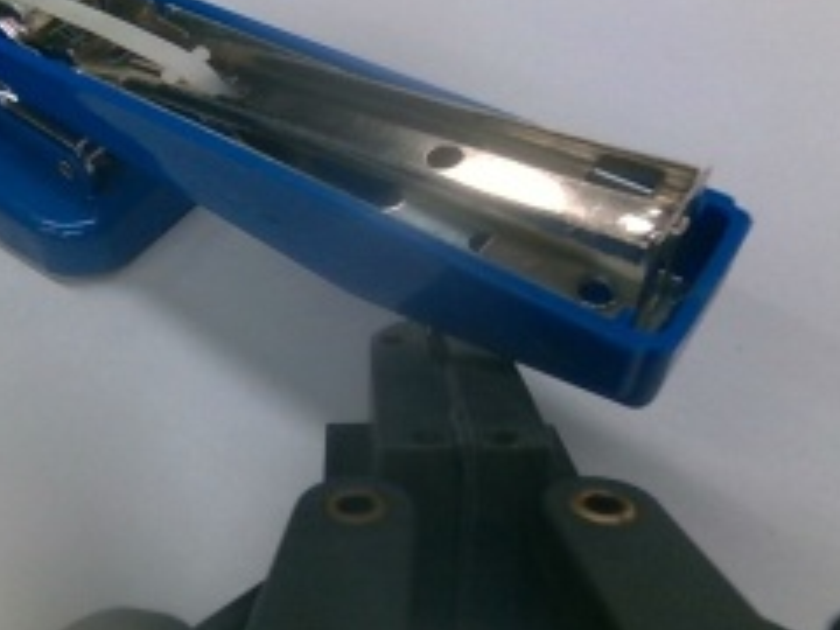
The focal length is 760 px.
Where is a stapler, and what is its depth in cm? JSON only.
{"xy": [71, 99], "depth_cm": 11.2}
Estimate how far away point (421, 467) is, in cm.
7.3
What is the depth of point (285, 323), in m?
0.125
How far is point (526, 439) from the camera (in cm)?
7.3
